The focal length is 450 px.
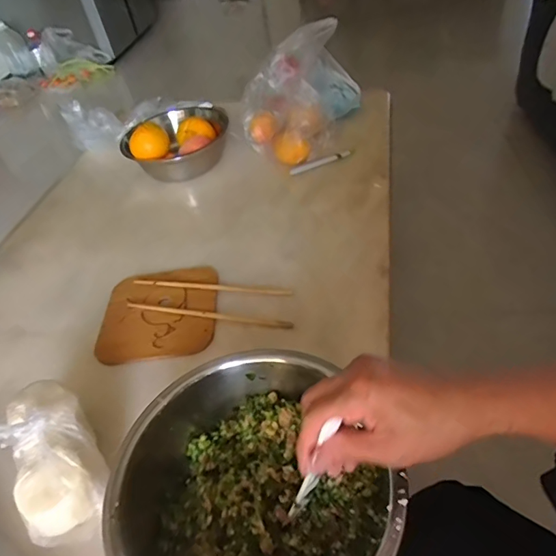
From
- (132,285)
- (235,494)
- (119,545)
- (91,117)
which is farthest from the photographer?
(91,117)

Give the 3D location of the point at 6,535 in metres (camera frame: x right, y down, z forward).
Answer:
(-0.261, 0.247, 0.435)

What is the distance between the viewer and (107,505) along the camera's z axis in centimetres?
35.0

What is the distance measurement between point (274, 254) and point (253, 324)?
14.1 cm

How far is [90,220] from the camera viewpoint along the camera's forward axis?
0.871 metres

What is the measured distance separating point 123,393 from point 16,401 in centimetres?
13.4

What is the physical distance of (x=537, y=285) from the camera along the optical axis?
3.401ft

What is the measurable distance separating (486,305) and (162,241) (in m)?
0.741

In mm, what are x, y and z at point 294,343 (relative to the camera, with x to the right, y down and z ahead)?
(20, 83, 571)

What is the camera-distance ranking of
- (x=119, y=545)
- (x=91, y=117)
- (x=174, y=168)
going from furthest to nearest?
1. (x=91, y=117)
2. (x=174, y=168)
3. (x=119, y=545)

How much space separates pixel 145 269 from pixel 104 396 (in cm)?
24.8

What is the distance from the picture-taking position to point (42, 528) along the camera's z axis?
1.269ft

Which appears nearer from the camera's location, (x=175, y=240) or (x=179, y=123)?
(x=175, y=240)

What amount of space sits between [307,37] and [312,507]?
2.795ft

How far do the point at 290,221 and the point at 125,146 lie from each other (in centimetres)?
37.5

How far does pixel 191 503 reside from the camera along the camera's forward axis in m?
0.407

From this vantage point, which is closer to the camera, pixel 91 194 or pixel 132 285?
pixel 132 285

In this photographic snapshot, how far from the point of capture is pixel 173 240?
2.565 ft

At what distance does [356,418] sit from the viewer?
28.7cm

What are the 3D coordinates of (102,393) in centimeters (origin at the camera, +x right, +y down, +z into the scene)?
(-21.7, 14.2, 55.8)

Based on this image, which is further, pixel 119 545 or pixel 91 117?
pixel 91 117

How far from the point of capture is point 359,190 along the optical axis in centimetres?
77.7

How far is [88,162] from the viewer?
100.8cm
